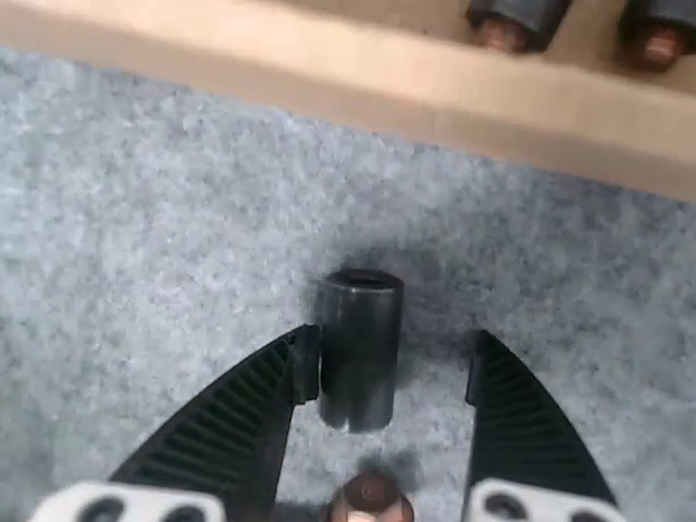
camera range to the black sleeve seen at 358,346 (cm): 10.6
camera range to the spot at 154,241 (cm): 12.1
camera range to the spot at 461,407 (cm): 12.6
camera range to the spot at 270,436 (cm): 9.7
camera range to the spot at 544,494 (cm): 7.6
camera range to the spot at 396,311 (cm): 10.9
